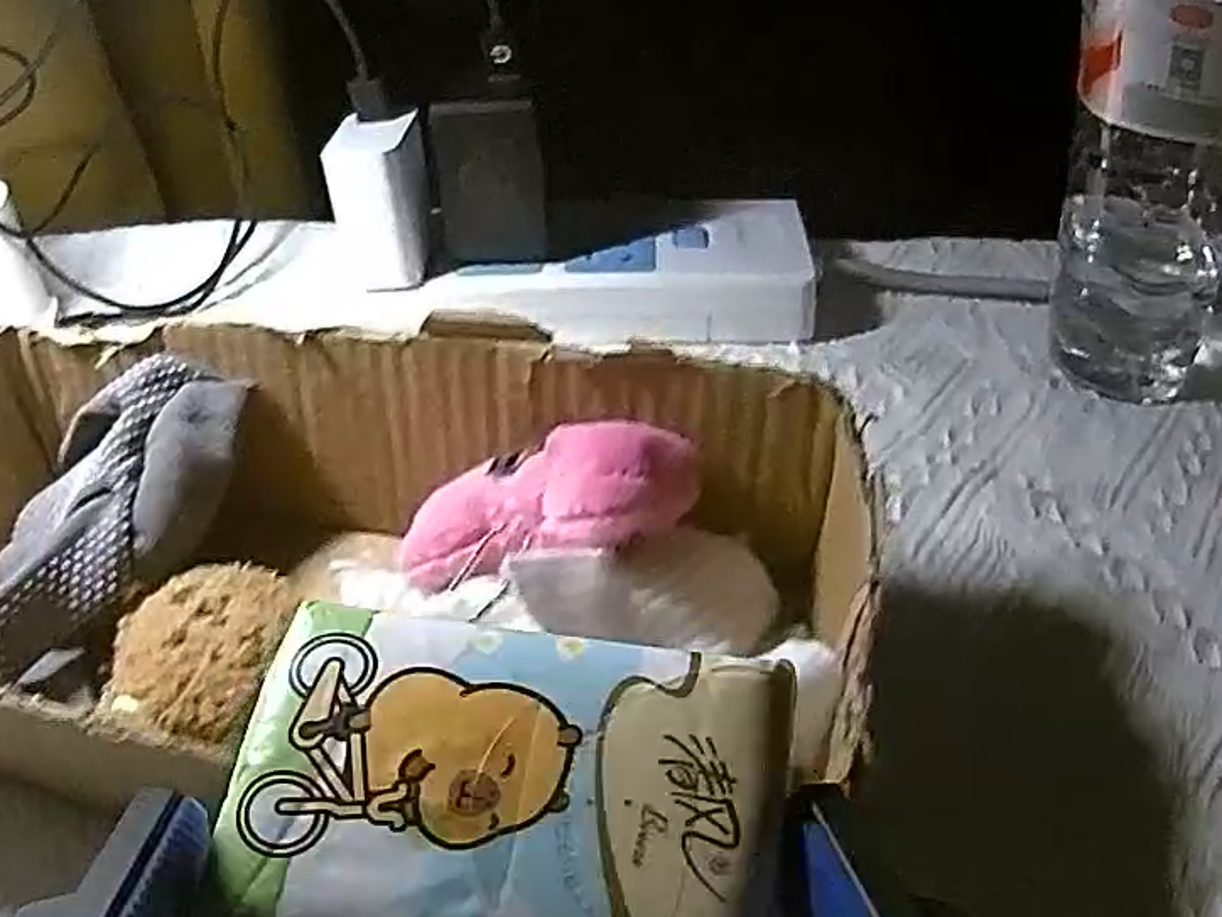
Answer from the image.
The length of the pink plush is about 0.071 metres.
The estimated depth of the pink plush from the camera is 0.225 metres.
